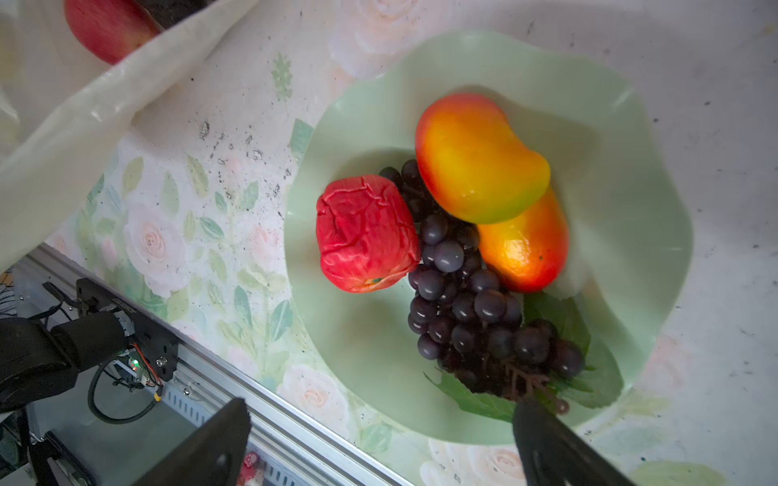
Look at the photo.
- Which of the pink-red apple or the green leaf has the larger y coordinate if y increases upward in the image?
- the pink-red apple
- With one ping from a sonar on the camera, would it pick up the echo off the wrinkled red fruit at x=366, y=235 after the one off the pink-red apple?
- no
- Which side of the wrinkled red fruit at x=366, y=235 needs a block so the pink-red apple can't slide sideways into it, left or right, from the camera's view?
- left
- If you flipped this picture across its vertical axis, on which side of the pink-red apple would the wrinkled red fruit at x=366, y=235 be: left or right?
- left
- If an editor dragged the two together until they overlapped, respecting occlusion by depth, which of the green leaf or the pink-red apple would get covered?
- the pink-red apple
